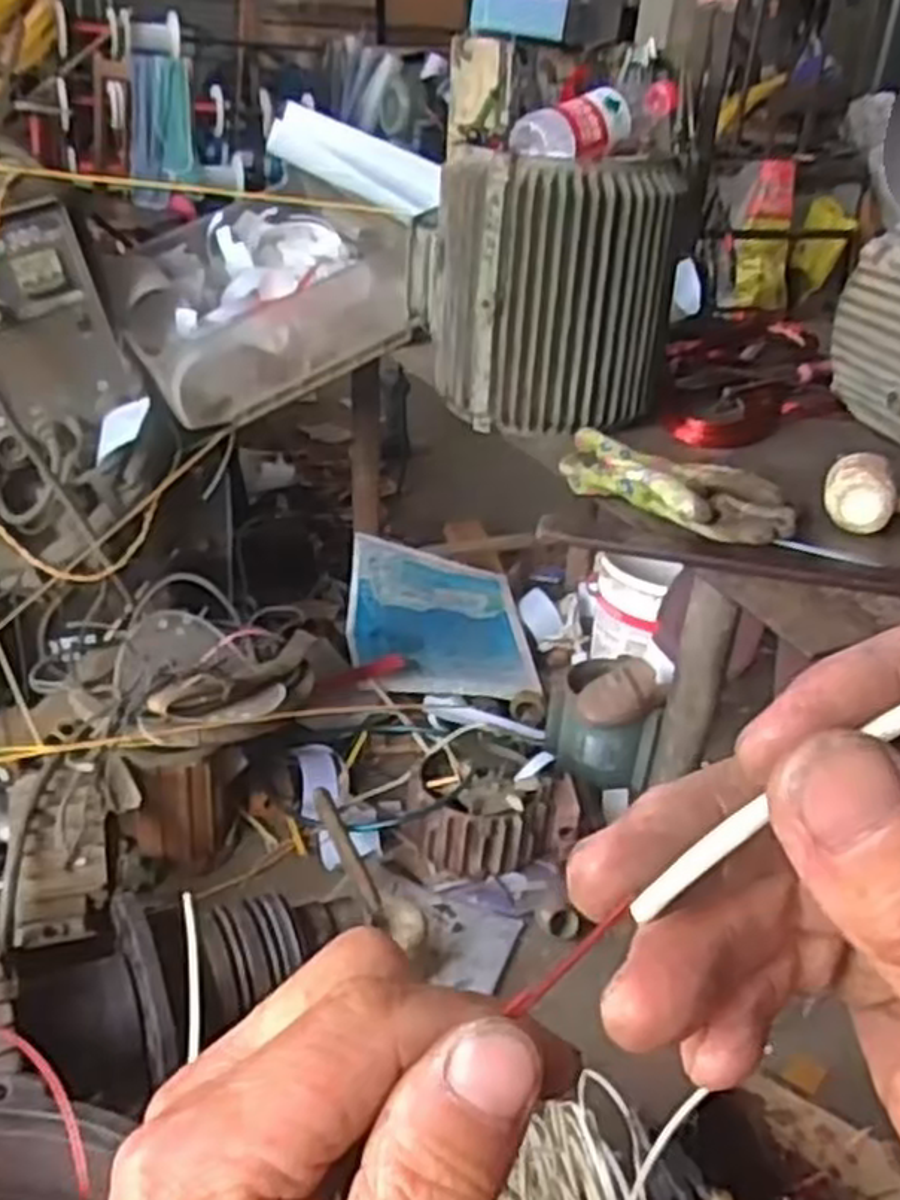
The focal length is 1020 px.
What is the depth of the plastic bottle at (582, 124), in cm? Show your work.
Endpoints: (511, 151), (677, 93)
Actual span ~ 18.4 cm
Span in pixels = sqrt((677 - 511)**2 + (151 - 93)**2) = 176 px
Distance from the camera = focal length * actual span / span in pixels = 1020 * 18.4 / 176 = 106.6 cm
